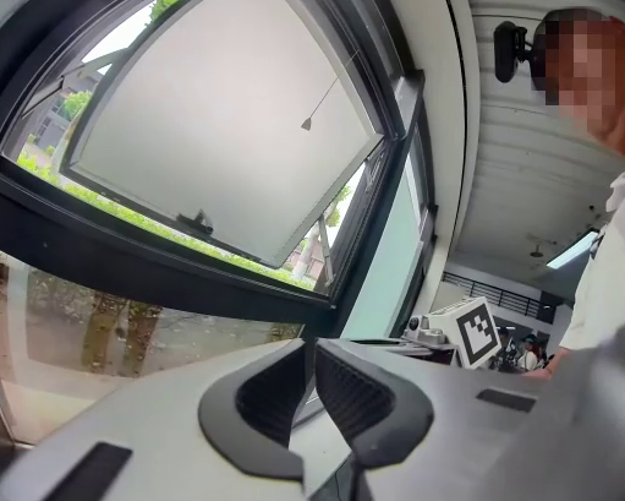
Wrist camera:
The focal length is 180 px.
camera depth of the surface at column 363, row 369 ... 7 centimeters
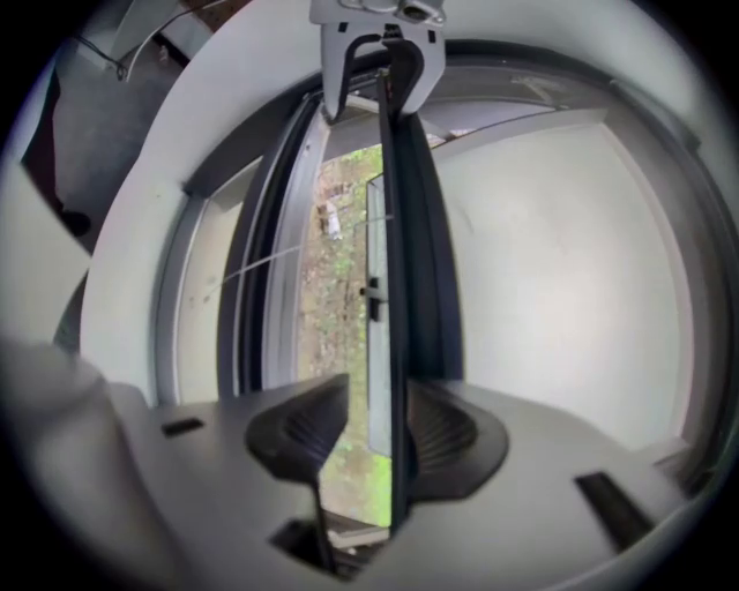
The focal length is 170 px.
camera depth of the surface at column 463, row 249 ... 36 centimeters
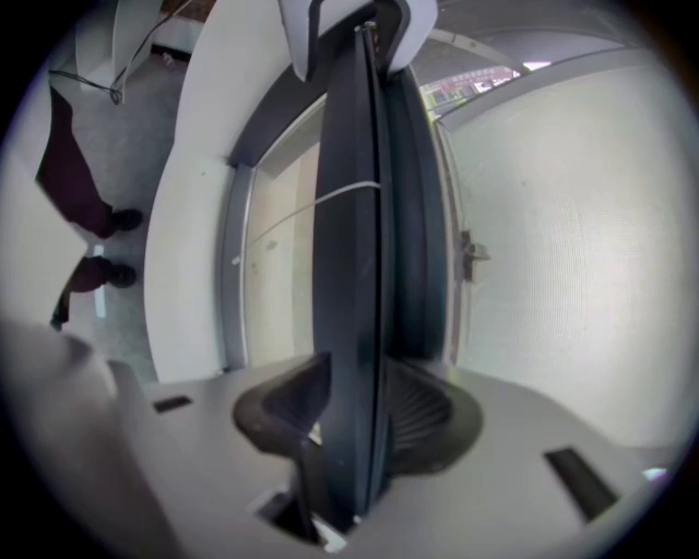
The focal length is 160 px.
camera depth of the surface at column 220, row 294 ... 54 centimeters
